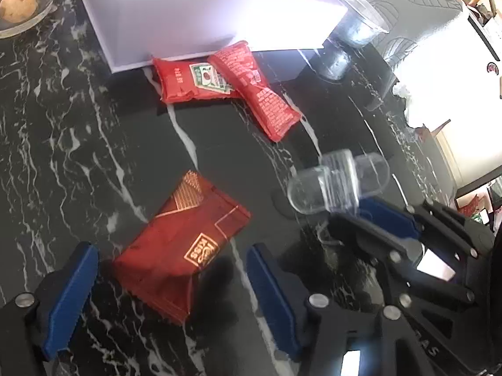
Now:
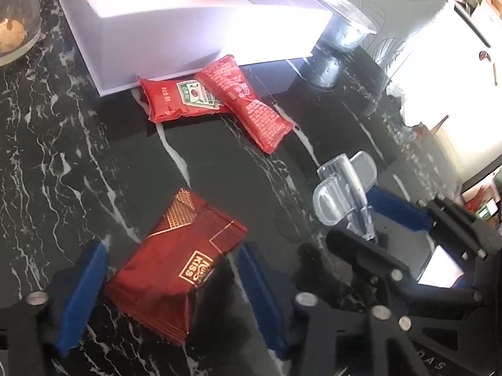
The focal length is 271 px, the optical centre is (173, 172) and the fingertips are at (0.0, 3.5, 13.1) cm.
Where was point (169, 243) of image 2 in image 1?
[175, 225]
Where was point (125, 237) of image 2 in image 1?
[132, 216]
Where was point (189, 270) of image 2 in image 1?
[194, 252]
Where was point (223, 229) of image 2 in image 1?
[228, 214]
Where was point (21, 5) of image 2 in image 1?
out of view
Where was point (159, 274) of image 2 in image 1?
[164, 255]
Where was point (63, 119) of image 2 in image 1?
[73, 93]
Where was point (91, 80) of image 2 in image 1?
[103, 56]
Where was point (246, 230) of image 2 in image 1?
[250, 216]
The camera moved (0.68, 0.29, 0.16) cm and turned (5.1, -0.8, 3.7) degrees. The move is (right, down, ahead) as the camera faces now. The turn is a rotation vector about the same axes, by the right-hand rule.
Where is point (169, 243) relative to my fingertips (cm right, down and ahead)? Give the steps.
Match in image 1: (175, 225)
Lens distortion: small
With the camera's turn undone = (175, 225) rotated by (-5.1, 0.8, -3.7) degrees = (183, 250)
Parallax in x = 183 - 169 = 14 px
Pixels from centre = 183 - 173 = 10 px
Depth = (focal length × move right - pixels from centre × move ahead) / parallax = (271 × 0.68 - 10 × 0.16) / 14 = (184.28 - 1.6) / 14 = 182.68 / 14 = 13.0 cm
Right of the camera = (x - centre x) × depth / focal length = (169 - 173) × 13.0 / 271 = -0.2 cm
Down from the camera = (y - centre y) × depth / focal length = (243 - 172) × 13.0 / 271 = 3.4 cm
From the fingertips = (right, down, depth) - fingertips = (-0.2, 3.4, 13.0) - (0.0, 3.5, 13.1) = (-0.2, -0.1, -0.1) cm
Would the fingertips close on that exact spot? yes
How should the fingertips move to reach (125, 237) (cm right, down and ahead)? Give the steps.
Match in image 1: (132, 216)
Lens distortion: small
With the camera's turn undone = (132, 216) rotated by (-5.1, 0.8, -3.7) degrees = (139, 244)
Parallax in x = 139 - 125 = 14 px
Pixels from centre = 139 - 173 = -34 px
Depth = (focal length × move right - pixels from centre × move ahead) / parallax = (271 × 0.68 - (-34) × 0.16) / 14 = (184.28 - (-5.44)) / 14 = 189.72 / 14 = 13.6 cm
Right of the camera ≈ -2.5 cm
Down from the camera ≈ 3.4 cm
From the fingertips = (right, down, depth) - fingertips = (-2.5, 3.4, 13.6) - (0.0, 3.5, 13.1) = (-2.5, -0.1, 0.5) cm
Would the fingertips close on that exact spot? maybe
